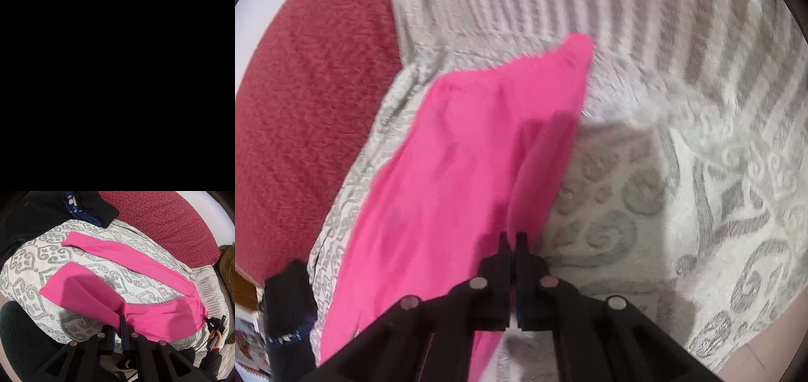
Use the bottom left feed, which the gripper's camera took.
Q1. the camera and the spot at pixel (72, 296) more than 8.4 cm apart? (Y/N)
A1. Y

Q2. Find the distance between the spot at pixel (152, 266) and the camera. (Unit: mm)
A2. Looks like 305 mm.

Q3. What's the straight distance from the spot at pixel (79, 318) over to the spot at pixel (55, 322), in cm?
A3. Somewhere around 4.5 cm.

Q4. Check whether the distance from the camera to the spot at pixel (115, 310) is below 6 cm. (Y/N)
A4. N

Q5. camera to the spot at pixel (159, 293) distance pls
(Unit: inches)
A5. That's 9.5 in.

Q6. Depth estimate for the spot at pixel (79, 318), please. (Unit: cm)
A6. About 12.9 cm.

